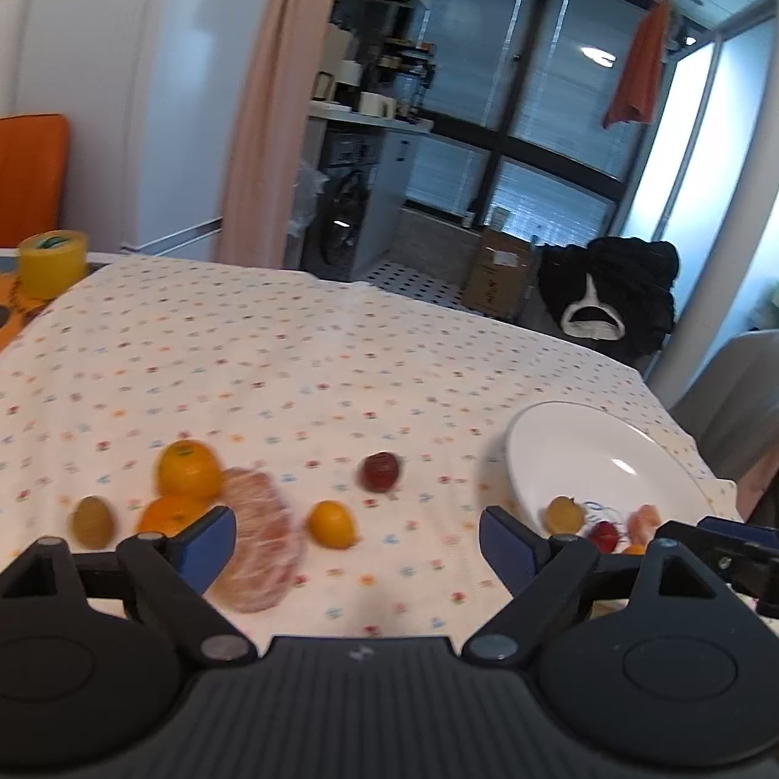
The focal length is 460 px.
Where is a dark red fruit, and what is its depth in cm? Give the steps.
Position in the image: (379, 469)
Endpoints: (359, 472), (399, 472)
Apparent size = 399 - 359 = 40 px
Real size: about 2.5 cm
Depth = focal length * real size / apparent size = 460 * 2.5 / 40 = 28.8 cm
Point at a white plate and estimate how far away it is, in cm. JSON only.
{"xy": [571, 450], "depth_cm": 35.0}
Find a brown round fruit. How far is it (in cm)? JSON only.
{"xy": [92, 522], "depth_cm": 19.9}
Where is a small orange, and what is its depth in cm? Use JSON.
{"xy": [187, 469], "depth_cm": 23.2}
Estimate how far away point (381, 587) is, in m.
0.235
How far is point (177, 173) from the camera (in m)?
0.874
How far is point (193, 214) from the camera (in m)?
1.004
